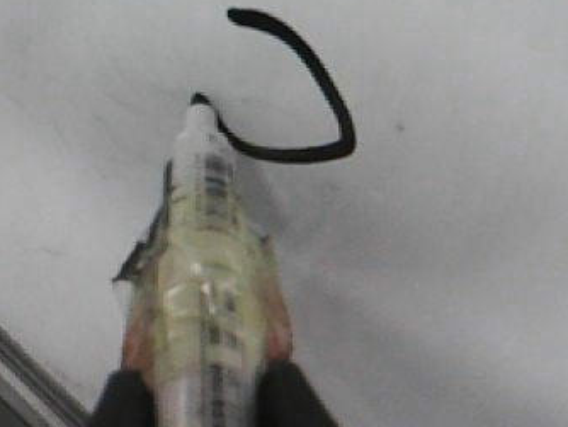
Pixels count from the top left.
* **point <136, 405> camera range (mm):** 101
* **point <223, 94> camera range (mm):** 179
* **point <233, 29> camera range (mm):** 172
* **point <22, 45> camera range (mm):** 200
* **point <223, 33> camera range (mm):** 173
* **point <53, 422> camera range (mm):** 246
